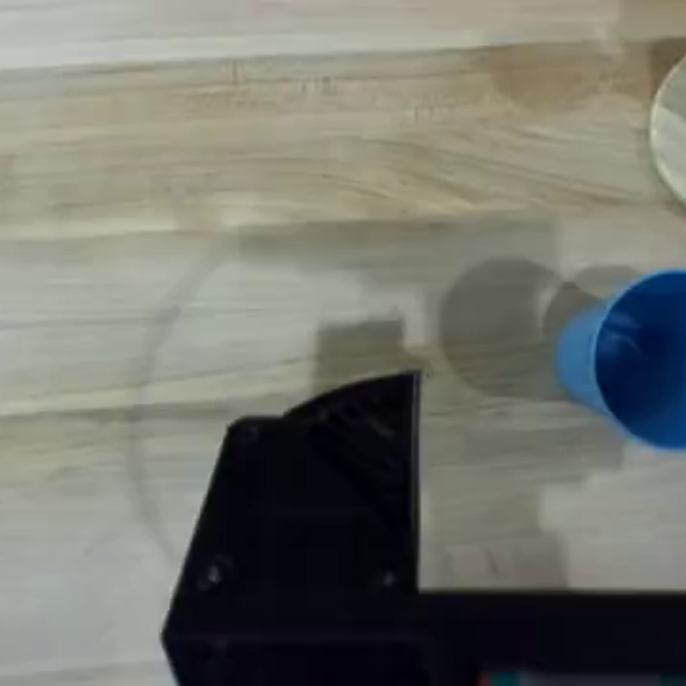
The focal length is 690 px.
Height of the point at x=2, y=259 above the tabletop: 0.0 cm.
